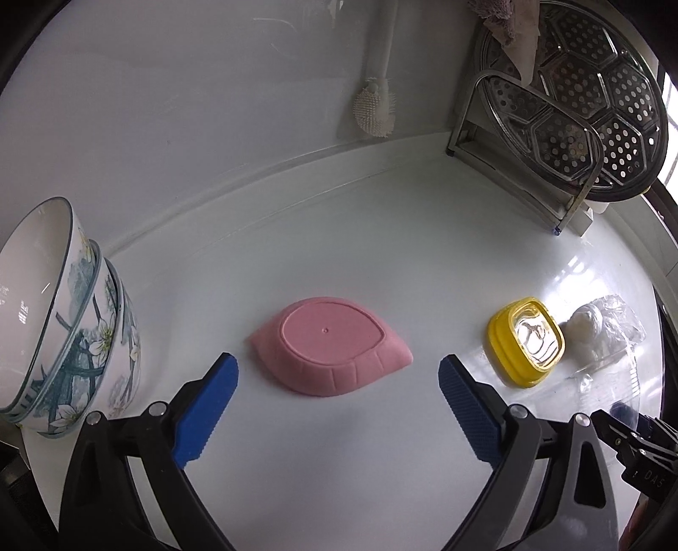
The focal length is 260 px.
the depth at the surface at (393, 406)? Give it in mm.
about 139 millimeters

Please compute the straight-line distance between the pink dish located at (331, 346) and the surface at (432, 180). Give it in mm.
about 258 millimeters

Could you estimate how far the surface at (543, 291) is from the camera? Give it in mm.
about 205 millimeters

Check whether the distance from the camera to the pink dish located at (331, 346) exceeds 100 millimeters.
yes

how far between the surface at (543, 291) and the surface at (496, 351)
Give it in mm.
about 109 millimeters

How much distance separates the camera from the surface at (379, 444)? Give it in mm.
about 125 millimeters

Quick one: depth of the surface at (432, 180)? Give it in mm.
about 294 millimeters

